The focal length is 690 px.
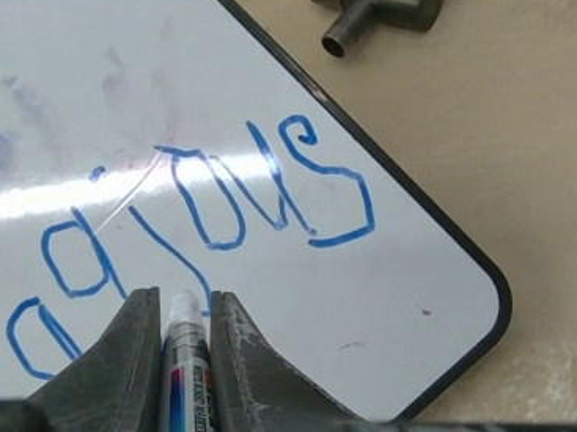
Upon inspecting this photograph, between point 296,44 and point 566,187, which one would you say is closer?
point 566,187

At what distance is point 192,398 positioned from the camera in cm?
10.3

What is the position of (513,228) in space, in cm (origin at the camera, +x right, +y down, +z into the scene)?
(11.4, 0.6, 37.0)

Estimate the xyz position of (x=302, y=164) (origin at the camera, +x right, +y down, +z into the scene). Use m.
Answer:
(0.006, -0.024, 0.320)

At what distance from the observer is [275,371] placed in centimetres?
9.9

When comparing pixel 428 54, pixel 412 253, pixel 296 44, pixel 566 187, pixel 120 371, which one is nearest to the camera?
pixel 120 371

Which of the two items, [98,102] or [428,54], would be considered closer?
[98,102]

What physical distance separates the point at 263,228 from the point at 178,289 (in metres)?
0.050

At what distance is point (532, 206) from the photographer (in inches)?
14.60

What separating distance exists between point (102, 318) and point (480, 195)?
8.25 inches

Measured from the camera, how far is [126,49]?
32.3 cm

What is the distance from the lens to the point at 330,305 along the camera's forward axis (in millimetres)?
320

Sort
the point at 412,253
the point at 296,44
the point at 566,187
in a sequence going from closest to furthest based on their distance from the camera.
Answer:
the point at 412,253, the point at 566,187, the point at 296,44

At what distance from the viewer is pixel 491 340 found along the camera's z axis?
0.321 m

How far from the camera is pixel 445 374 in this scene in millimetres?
321

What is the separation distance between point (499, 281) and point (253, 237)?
0.363 feet

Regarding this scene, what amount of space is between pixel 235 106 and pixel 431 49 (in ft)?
0.553

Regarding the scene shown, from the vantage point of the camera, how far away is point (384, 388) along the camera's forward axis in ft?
1.054

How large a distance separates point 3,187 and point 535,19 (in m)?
0.315

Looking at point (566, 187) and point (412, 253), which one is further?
point (566, 187)

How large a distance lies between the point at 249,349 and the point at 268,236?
214 mm

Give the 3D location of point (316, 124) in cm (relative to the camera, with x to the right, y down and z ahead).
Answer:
(1.2, -4.2, 31.9)

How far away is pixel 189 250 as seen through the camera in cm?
32.2
